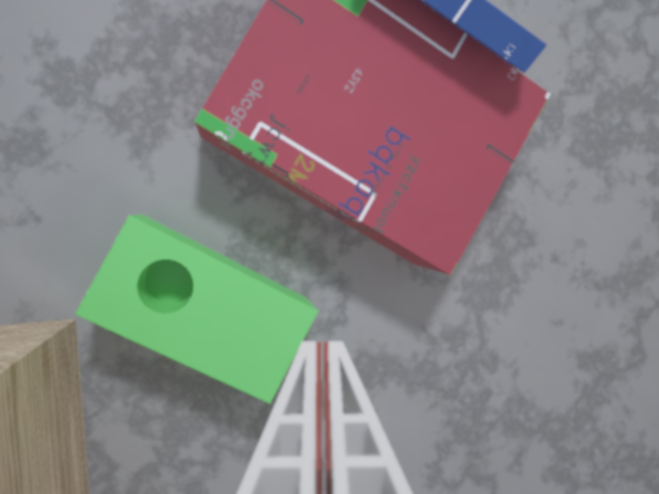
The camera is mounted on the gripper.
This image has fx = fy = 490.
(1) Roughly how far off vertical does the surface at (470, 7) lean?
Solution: 61°
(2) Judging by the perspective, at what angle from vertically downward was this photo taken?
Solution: 13°
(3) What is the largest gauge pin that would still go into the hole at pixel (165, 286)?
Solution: 0.9 in
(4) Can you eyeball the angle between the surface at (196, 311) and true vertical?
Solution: 90°
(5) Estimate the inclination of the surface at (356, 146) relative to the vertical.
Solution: 90°
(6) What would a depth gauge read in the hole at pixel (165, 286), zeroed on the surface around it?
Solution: 0.9 in
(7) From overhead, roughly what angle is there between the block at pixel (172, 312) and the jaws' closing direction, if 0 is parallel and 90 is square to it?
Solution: 29°
